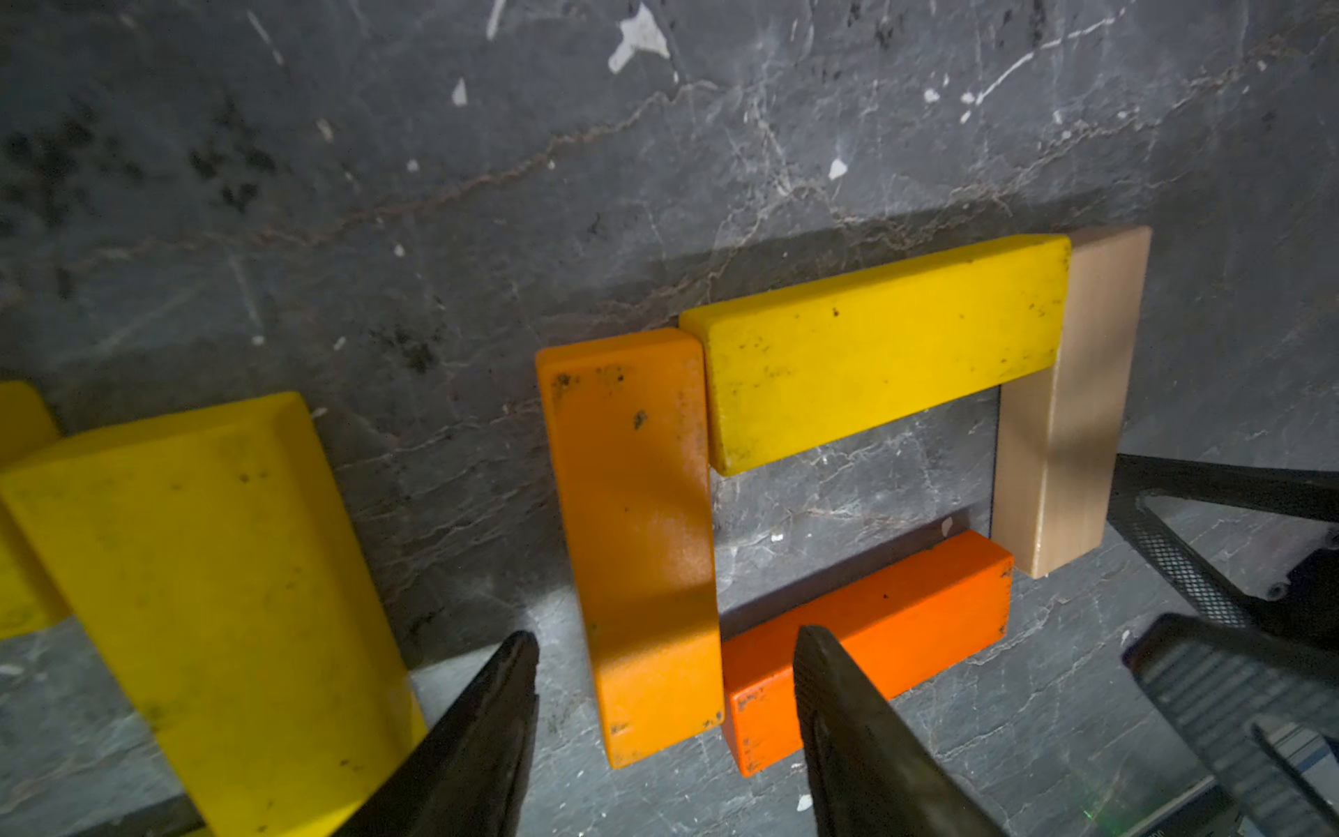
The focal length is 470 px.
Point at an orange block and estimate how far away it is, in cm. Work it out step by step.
Location: (637, 521)
Edges: (571, 560), (713, 536)
Span in pixels = √((713 − 571)² + (560 − 536)²) = 144 px
True span ≈ 2.7 cm
Depth = focal length × true span / span in pixels = 470 × 2.7 / 144 = 8.8 cm
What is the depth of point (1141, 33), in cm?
11.5
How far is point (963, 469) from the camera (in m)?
0.136
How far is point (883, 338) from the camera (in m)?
0.095
